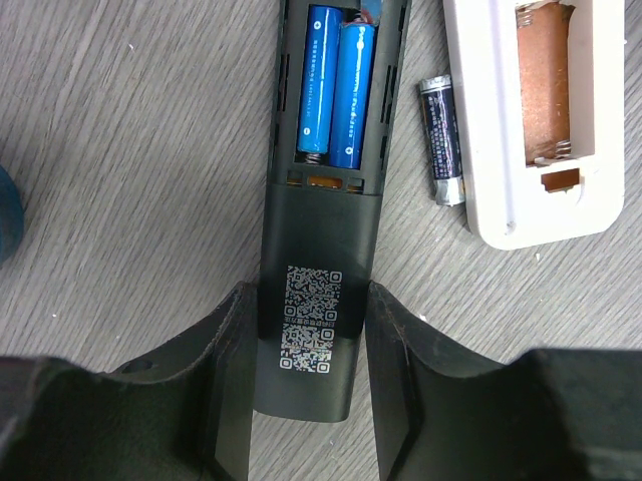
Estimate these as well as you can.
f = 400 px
What is the depth gap between the gripper fingertips and the bright blue battery at (357, 35), along the approach direction only? I need it in inches. Close to 1.5 in.
Under 1.9 in from my fingertips to the blue mug at (12, 214)? (yes/no) no
The bright blue battery at (357, 35) on the left side of the tool? (yes/no) no
